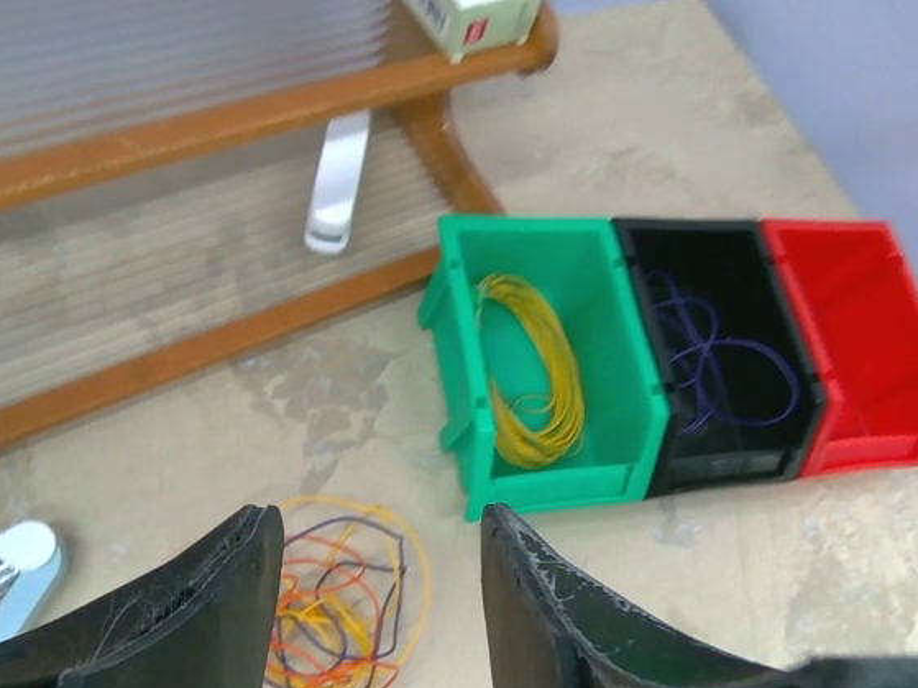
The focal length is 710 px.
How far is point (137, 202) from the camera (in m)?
0.48
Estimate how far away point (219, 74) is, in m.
0.46
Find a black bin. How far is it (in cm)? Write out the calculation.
Location: (746, 394)
Edges: (708, 220), (741, 481)
Apparent span = √((741 − 708)² + (481 − 220)²) = 263 px
True span ≈ 17.9 cm
Depth = focal length × true span / apparent span = 710 × 17.9 / 263 = 48.3 cm
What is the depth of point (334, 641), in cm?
40.3
